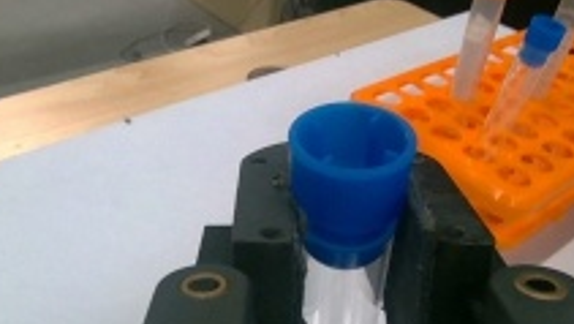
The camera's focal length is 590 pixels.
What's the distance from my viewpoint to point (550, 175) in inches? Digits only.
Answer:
12.2
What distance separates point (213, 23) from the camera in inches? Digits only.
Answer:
84.9
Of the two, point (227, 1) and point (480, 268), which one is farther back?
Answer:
point (227, 1)
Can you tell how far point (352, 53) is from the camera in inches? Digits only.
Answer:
20.3
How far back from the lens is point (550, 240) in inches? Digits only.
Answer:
13.5
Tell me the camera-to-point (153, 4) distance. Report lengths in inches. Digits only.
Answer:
87.1
